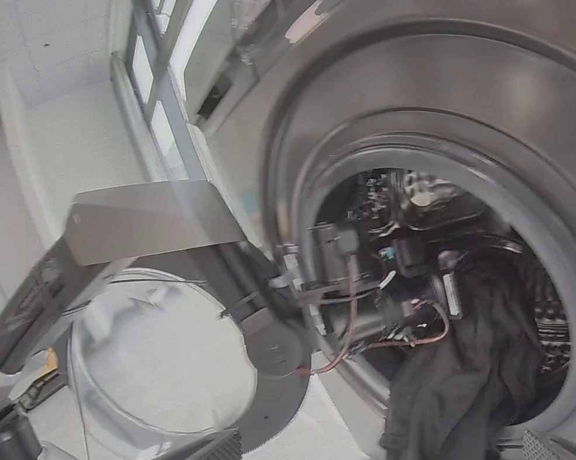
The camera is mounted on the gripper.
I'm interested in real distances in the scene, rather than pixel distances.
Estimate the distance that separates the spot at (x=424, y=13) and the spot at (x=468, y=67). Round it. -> about 0.04 m
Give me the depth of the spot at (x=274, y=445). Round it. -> about 0.74 m
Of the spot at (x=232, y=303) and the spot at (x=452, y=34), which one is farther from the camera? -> the spot at (x=232, y=303)
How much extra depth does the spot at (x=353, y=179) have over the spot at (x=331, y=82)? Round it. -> about 0.05 m
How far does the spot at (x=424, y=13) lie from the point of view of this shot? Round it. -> about 0.14 m
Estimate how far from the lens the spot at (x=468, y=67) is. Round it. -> about 0.14 m
